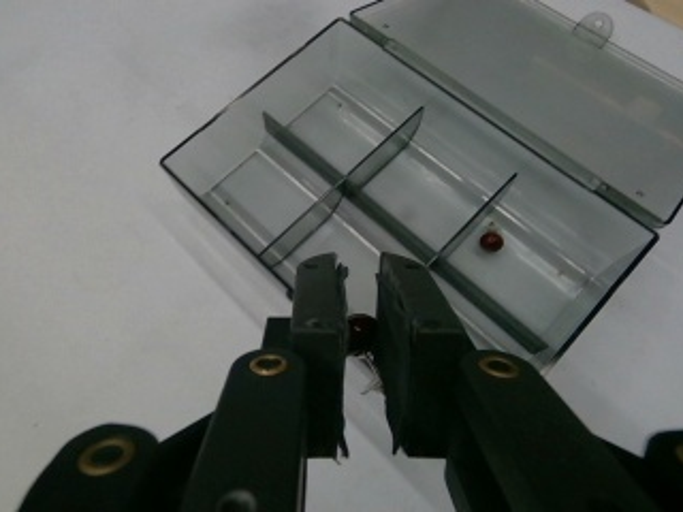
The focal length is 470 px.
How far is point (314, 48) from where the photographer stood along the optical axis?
23.9cm

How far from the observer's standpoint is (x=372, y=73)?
0.842 feet

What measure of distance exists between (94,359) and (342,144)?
0.174 m

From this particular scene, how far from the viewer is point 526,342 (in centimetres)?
21.4

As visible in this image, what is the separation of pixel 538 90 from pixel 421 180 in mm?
91

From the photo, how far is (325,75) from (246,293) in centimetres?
13.1

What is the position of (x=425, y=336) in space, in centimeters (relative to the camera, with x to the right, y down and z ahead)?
(1.3, 1.2, 7.4)

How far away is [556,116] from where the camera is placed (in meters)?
0.268

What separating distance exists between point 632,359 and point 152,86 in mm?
303

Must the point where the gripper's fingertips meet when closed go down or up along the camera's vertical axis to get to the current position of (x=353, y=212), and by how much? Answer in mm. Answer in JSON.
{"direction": "up", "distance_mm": 30}

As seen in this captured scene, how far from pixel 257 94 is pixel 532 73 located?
0.164 m

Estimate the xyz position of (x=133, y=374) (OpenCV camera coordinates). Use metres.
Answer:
(-0.102, 0.058, 0.220)

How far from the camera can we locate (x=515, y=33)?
0.952ft

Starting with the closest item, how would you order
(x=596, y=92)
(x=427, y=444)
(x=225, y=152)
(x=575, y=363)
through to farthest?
(x=427, y=444)
(x=575, y=363)
(x=225, y=152)
(x=596, y=92)

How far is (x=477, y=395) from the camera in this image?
6.4 cm

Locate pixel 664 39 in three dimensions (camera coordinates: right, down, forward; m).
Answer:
(0.191, -0.128, 0.287)

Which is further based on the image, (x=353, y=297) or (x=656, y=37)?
(x=656, y=37)

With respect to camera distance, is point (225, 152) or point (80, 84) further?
point (80, 84)

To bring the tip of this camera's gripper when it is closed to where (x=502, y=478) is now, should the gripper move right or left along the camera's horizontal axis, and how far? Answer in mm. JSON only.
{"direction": "right", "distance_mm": 17}

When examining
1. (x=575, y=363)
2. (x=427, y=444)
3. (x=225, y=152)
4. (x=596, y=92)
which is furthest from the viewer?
(x=596, y=92)

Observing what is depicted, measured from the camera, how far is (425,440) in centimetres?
7.8

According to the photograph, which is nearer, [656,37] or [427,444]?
[427,444]

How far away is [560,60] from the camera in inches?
11.10

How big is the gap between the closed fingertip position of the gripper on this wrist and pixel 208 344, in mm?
135

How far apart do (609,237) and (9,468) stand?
29.5cm

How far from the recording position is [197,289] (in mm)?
235

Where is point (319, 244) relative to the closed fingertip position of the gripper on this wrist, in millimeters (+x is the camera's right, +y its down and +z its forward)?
(-13, -13, 130)
